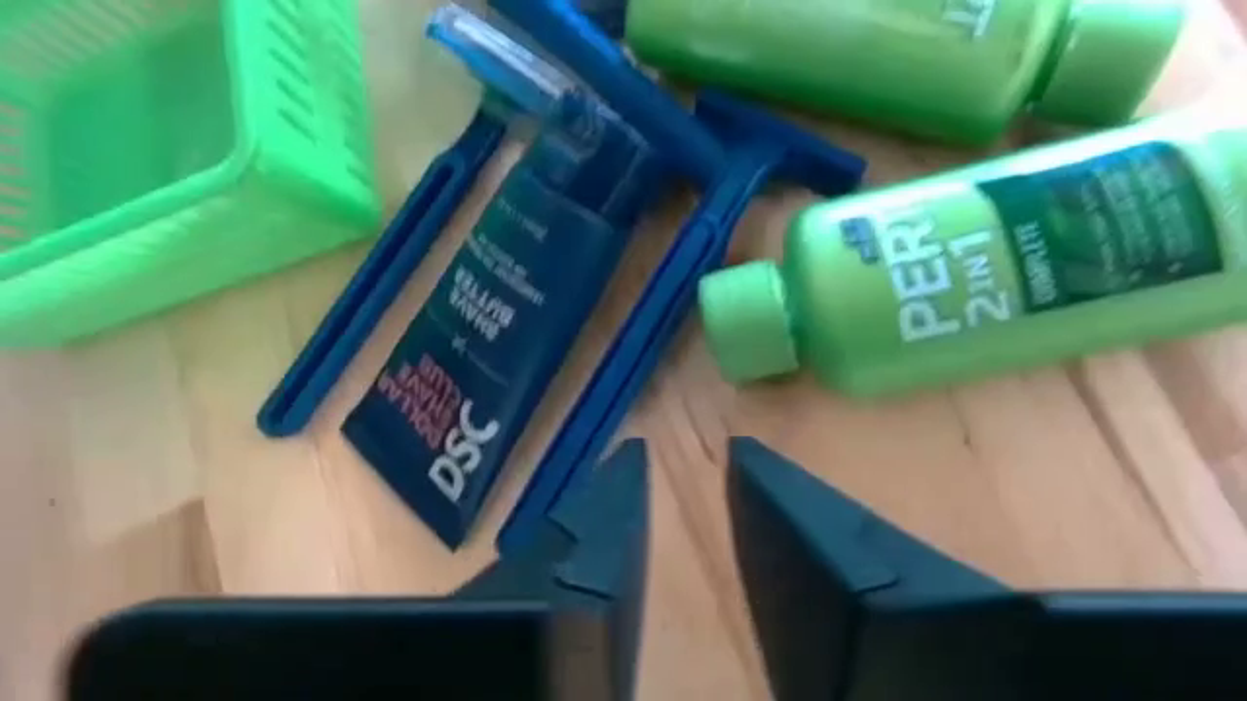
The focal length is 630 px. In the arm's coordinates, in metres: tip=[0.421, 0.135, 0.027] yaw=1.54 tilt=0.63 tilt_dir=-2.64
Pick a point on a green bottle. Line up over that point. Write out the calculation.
Green bottle: pixel (928, 67)
Spot straight below the gripper: (731, 456)
Error right in the image ~ 0.042 m
Error up in the image ~ 0.070 m
Image right, in the arm's axes = (cos(yaw), sin(yaw)) = (cos(1.54), sin(1.54)) = (0.031, 1.000)
Image up, in the arm's axes = (-sin(yaw), cos(yaw)) = (-1.000, 0.031)
Move = error right * image right + error up * image up = 0.042 * (0.031, 1.000) + 0.070 * (-1.000, 0.031) = (-0.069, 0.044) m
New position = tip + move = (0.421, 0.135) + (-0.069, 0.044) = (0.352, 0.179) m
Length of the move = sqrt((-0.069)**2 + 0.044**2) = 0.082 m
Lined up before moving (within 0.02 m)? 0.082 >= 0.02, so no
